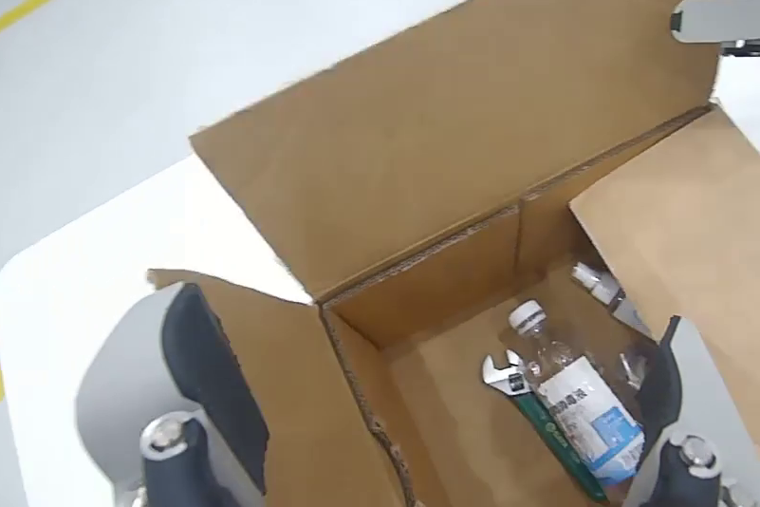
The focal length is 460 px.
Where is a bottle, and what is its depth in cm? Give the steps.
Pixel: (565, 379)
Opposite edges: (552, 415), (604, 379)
Span in the image = √((604 − 552)² + (415 − 379)²) = 63 px
Physical span ≈ 4.9 cm
Depth = focal length × physical span ÷ span in the image = 460 × 4.9 ÷ 63 = 35.8 cm
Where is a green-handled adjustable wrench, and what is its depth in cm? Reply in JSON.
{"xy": [507, 379], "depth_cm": 40.4}
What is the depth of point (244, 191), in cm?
23.9
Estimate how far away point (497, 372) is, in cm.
40.8
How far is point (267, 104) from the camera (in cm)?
21.5
